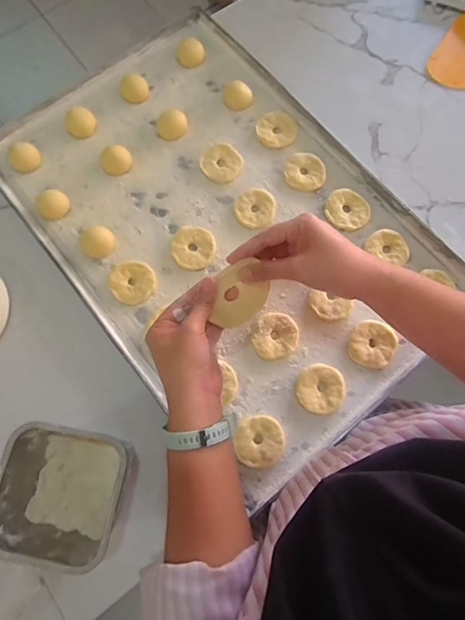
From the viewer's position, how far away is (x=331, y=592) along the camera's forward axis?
201 millimetres

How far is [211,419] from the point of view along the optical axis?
1.166ft

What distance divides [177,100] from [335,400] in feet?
1.60

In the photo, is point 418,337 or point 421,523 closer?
point 421,523

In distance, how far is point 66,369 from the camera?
1.671 feet

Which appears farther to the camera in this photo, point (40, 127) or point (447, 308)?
point (40, 127)

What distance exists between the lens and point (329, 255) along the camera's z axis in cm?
35.0

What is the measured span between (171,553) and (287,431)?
0.628 ft

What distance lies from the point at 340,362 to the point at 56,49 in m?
1.74

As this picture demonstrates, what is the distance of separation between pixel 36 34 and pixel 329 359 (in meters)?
1.79

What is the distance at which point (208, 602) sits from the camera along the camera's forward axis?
1.006 ft

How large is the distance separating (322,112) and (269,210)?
18.7 cm

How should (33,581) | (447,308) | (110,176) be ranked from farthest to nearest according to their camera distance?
1. (110,176)
2. (33,581)
3. (447,308)

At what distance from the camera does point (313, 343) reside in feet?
1.65

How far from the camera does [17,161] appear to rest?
1.804 feet

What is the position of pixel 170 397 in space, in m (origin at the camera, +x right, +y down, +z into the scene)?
(-0.055, 0.078, 0.360)

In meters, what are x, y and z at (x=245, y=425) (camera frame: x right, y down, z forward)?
(0.016, 0.135, 0.471)

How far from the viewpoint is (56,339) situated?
1.699 feet

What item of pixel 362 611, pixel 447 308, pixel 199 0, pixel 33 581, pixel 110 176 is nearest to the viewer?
pixel 362 611

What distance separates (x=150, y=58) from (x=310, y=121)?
0.27m

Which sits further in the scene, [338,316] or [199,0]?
[199,0]

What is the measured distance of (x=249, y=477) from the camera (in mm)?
467

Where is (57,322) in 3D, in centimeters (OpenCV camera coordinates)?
(-22.8, 1.6, 52.1)
